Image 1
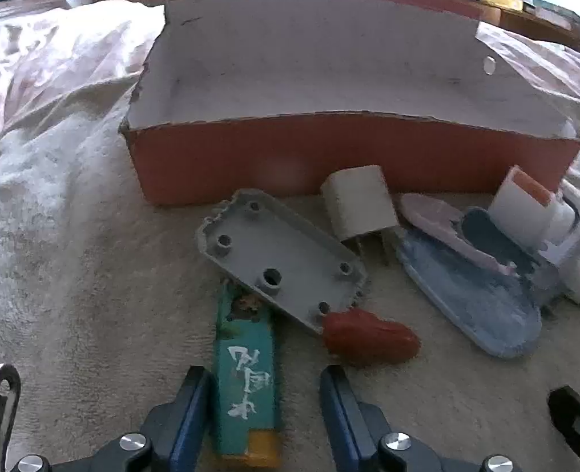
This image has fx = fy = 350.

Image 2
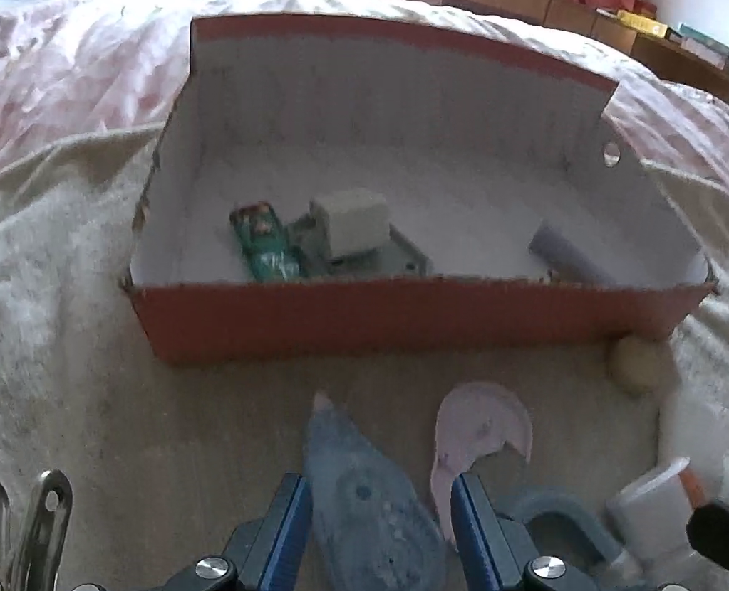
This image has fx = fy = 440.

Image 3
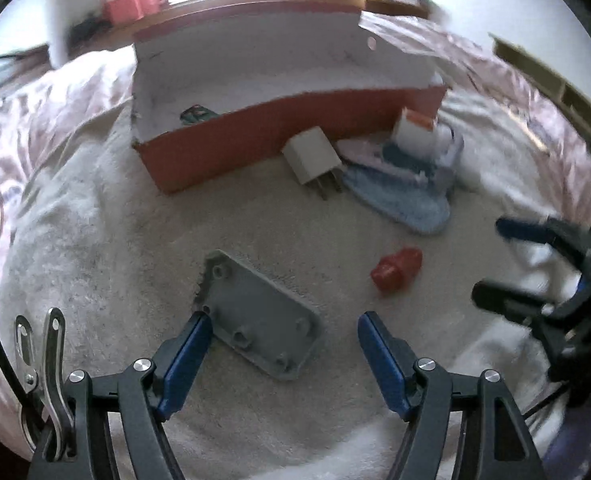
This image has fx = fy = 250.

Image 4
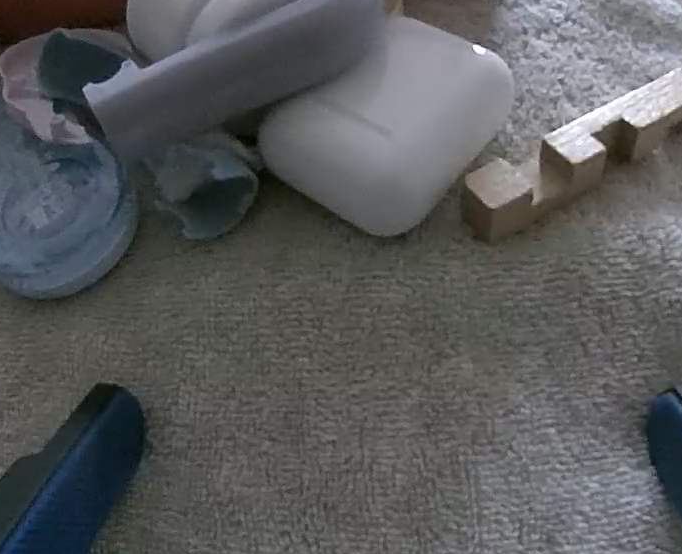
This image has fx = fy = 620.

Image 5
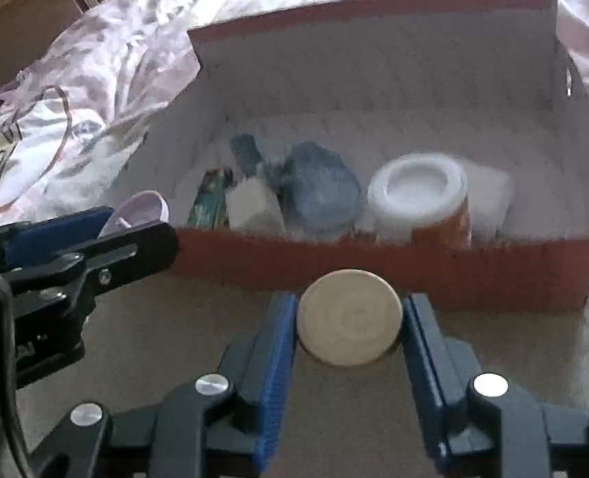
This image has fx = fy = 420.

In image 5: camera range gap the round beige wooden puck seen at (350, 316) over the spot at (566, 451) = 2.3 inches.
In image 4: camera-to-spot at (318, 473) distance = 4.2 inches.
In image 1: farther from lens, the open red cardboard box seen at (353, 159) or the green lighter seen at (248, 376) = The open red cardboard box.
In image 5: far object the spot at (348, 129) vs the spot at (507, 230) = The spot at (348, 129).
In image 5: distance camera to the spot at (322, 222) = 9.5 inches.
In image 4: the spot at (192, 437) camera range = 4.4 inches.
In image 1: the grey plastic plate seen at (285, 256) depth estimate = 5.6 inches.
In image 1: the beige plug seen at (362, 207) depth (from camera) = 5.8 inches.
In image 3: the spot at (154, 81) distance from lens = 7.8 inches.
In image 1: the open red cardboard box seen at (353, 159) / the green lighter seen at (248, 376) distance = 4.3 inches.
